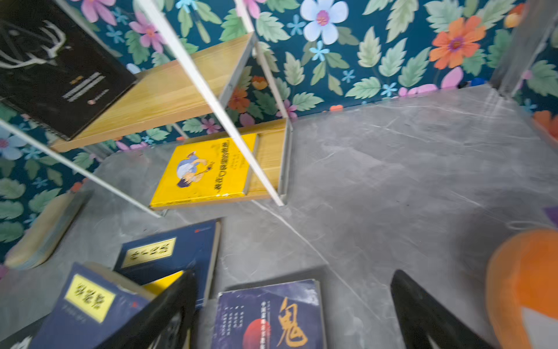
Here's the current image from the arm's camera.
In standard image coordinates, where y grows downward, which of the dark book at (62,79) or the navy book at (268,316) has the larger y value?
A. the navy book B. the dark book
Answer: A
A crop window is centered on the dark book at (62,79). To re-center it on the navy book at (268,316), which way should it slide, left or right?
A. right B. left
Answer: A
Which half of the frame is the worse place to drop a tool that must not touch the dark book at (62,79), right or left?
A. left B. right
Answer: A
